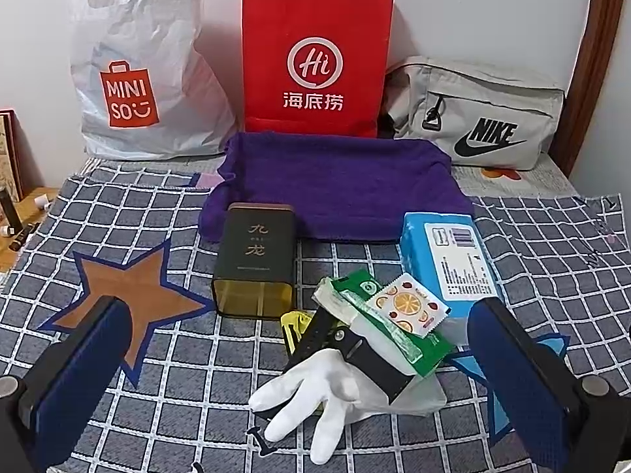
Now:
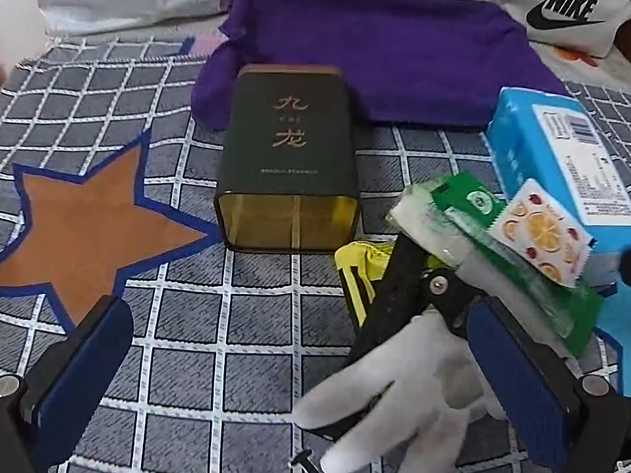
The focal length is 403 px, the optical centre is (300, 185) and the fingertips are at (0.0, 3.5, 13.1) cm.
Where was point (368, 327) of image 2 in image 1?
[293, 357]
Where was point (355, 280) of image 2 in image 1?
[291, 332]
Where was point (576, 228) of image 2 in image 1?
[437, 302]
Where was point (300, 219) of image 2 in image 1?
[263, 298]
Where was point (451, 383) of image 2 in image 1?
[335, 385]
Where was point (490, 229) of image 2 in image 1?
[367, 302]
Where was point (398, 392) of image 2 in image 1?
[303, 389]
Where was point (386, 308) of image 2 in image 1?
[306, 347]
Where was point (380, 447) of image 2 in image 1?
[294, 423]
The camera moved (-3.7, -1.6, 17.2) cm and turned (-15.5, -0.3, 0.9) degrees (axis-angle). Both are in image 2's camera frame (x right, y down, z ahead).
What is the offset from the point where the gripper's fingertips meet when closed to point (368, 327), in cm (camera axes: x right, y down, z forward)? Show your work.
Match in image 1: (293, 357)
Lens distortion: too large to triangulate
Depth by eye ≈ 20.0 cm
Right of the camera ≈ 3.6 cm
Down from the camera ≈ 7.4 cm
From the fingertips = (right, down, depth) − fingertips = (3.6, 7.4, 20.0) − (0.0, 3.5, 13.1) = (3.6, 3.9, 6.9) cm
Between the fingers? no
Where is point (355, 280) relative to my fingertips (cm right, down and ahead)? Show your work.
Match in image 1: (291, 332)
Lens distortion: too large to triangulate
Depth by eye ≈ 22.3 cm
Right of the camera ≈ 3.1 cm
Down from the camera ≈ 5.4 cm
From the fingertips = (right, down, depth) − fingertips = (3.1, 5.4, 22.3) − (0.0, 3.5, 13.1) = (3.1, 1.9, 9.2) cm
Between the fingers? no
